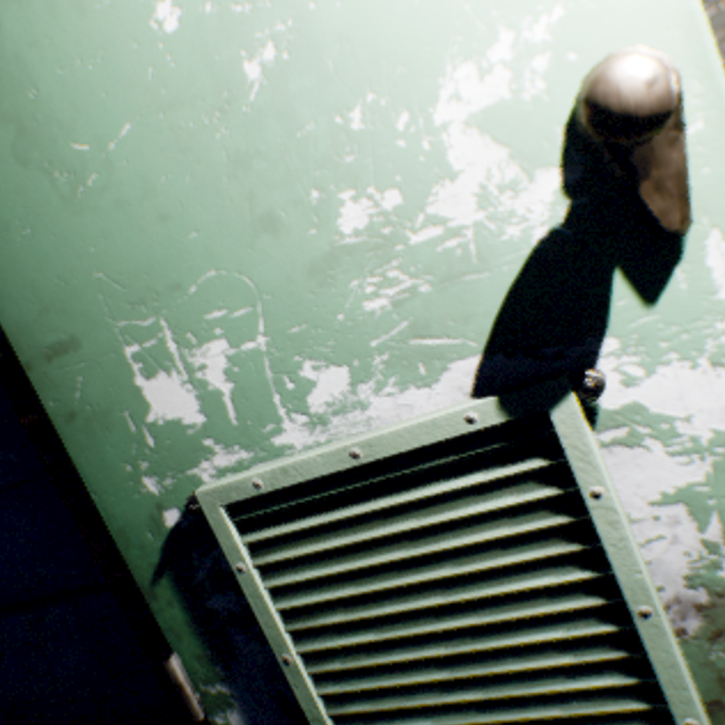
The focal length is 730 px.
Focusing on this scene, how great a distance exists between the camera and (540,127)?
85 centimetres

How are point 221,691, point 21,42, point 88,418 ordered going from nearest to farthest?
1. point 21,42
2. point 88,418
3. point 221,691

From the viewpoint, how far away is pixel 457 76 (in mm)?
863

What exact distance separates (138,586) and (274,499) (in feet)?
1.22

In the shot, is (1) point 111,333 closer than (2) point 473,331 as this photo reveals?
No

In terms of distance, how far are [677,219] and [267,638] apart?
2.78ft

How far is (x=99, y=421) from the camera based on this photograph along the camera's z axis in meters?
1.18

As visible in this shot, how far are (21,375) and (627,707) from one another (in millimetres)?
1085

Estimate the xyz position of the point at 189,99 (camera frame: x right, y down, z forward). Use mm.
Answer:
(-233, -344, 973)

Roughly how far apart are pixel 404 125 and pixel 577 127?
0.64ft

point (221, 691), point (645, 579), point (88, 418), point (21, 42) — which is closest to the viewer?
point (645, 579)

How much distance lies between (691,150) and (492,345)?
297 mm

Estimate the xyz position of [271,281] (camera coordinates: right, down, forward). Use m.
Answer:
(-0.13, -0.11, 1.01)

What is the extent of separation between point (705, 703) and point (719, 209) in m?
0.63

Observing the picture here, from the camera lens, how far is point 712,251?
0.83 metres

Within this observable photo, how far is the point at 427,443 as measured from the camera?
3.19 ft

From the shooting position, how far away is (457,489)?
985 mm

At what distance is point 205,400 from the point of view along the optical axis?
1.10 m

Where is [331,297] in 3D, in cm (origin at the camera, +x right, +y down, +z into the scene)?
(-5, -8, 99)

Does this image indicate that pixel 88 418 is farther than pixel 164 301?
Yes

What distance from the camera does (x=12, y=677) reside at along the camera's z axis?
200cm

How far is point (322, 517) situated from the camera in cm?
107

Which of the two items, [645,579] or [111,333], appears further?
[111,333]
